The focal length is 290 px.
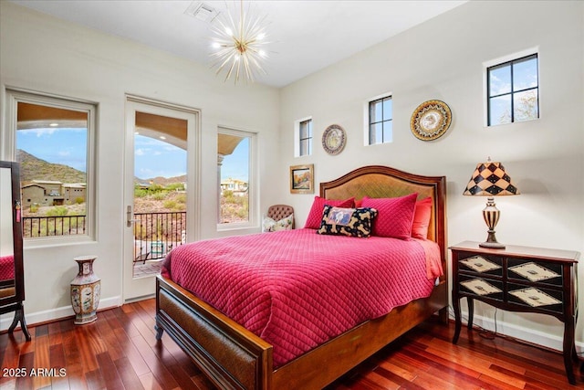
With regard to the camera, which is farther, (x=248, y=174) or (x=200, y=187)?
(x=248, y=174)

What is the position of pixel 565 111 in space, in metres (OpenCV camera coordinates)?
(2.05, -0.62, 2.16)

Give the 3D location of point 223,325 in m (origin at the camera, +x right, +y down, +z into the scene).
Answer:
(-0.36, 0.68, 1.50)

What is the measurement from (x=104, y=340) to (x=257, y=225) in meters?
2.49

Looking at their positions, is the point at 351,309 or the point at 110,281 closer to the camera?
the point at 351,309

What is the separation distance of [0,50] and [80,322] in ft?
8.45

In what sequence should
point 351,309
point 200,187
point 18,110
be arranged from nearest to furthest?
point 351,309 < point 18,110 < point 200,187

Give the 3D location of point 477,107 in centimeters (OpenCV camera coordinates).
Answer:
(168, -79, 260)

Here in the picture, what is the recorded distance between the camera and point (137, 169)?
3418 mm

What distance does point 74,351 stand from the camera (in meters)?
2.20

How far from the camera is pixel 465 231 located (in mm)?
2656

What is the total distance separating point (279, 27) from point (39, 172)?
2.84 meters

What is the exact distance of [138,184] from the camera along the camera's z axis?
134 inches

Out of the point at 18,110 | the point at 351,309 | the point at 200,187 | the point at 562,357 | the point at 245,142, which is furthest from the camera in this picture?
the point at 245,142

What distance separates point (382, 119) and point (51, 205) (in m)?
3.71

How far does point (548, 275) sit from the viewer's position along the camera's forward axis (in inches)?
73.4

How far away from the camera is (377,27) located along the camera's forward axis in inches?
121

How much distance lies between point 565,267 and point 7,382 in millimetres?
3584

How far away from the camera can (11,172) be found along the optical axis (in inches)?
95.6

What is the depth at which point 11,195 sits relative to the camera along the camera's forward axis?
2.42 m

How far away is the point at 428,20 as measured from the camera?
9.61 ft

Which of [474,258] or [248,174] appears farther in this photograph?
[248,174]

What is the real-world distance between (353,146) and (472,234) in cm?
167
